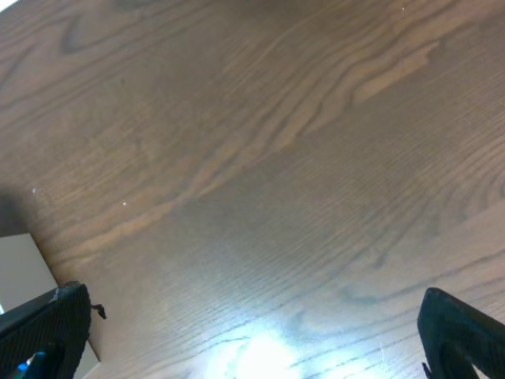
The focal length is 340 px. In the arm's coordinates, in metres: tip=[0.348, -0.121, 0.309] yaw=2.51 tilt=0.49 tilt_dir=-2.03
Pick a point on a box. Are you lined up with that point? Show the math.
Box: pixel (6, 257)
Spot straight below the gripper: (275, 231)
Offset right in the picture ≈ -0.302 m
Offset up in the picture ≈ -0.029 m
Picture right, in the arm's axes = (cos(yaw), sin(yaw)) = (cos(2.51), sin(2.51)) = (-0.807, 0.590)
Picture up, in the arm's axes = (-sin(yaw), cos(yaw)) = (-0.590, -0.807)
Move = offset right · picture right + offset up · picture up = -0.302 · (-0.807, 0.590) + (-0.029) · (-0.590, -0.807) = (0.261, -0.155) m
Target = tip + move = (0.348, -0.121) + (0.261, -0.155) = (0.609, -0.276) m
Distance to move = √(0.261² + (-0.155)²) = 0.304 m
Lined up (within 0.02 m)? 0.304 ≥ 0.02, so no
